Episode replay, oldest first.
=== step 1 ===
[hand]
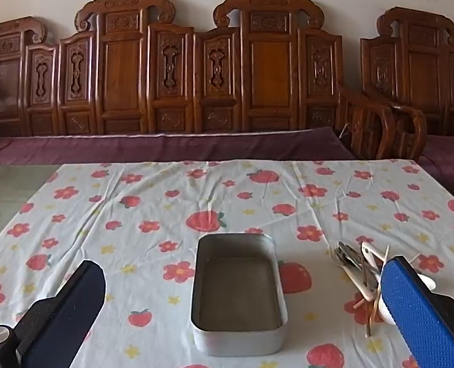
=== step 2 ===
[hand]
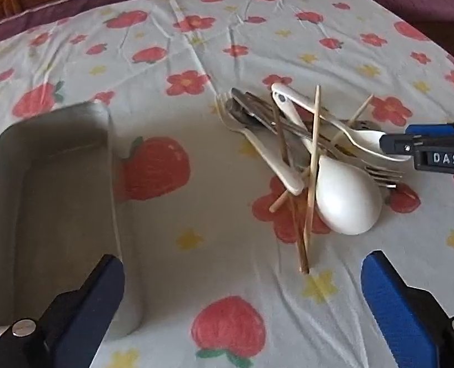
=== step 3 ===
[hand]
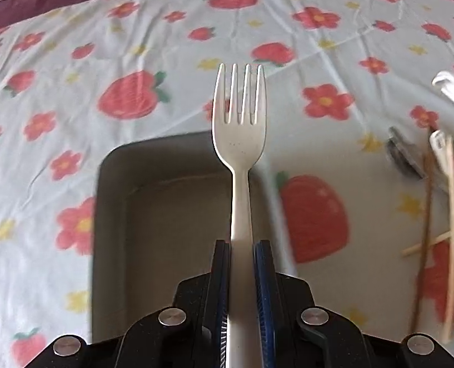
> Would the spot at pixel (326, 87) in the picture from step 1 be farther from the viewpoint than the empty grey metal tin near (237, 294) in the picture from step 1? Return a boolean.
true
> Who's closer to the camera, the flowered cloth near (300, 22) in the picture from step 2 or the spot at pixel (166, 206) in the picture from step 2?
spot at pixel (166, 206) in the picture from step 2
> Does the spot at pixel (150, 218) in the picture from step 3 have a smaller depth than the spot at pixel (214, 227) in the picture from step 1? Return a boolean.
true
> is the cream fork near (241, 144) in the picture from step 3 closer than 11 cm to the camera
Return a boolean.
false
